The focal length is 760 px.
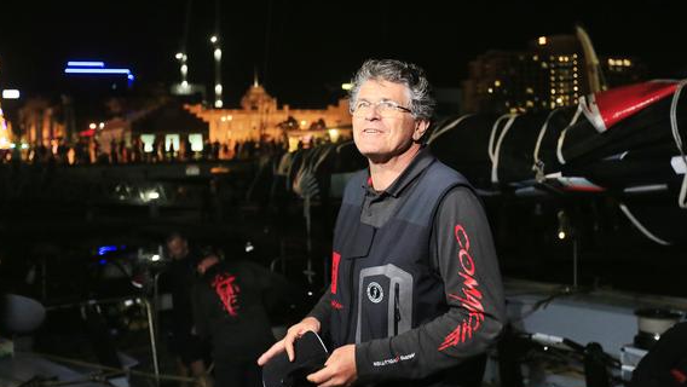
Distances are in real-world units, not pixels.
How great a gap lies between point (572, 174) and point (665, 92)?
37.4 inches

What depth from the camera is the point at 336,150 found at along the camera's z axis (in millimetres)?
9674

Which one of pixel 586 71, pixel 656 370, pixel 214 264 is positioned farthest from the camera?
pixel 586 71

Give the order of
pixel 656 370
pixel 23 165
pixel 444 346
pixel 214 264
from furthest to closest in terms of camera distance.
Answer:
pixel 23 165
pixel 214 264
pixel 656 370
pixel 444 346

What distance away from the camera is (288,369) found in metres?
2.00

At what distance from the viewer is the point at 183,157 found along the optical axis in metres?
37.3

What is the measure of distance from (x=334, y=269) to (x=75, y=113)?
7282cm

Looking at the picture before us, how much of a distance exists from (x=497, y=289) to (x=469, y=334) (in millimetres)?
141

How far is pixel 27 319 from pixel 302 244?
361 inches

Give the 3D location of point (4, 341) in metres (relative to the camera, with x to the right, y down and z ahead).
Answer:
(-3.38, 1.48, 7.60)

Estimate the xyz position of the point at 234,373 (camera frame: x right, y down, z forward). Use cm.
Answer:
(-93, 153, 650)

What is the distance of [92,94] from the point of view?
335 inches

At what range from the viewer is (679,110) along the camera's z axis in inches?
193

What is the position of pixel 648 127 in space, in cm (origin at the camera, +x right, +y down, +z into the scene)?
(204, -44, 509)

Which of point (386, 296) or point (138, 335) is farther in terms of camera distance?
point (138, 335)

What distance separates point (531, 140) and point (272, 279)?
251 centimetres

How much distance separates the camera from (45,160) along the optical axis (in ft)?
103

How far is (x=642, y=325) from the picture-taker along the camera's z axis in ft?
20.0

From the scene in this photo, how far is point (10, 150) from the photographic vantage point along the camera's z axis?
1282 inches

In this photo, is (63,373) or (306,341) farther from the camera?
(63,373)

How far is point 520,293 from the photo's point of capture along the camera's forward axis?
321 inches

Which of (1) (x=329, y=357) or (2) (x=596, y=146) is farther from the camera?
(2) (x=596, y=146)

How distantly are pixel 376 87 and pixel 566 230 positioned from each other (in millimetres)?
5548
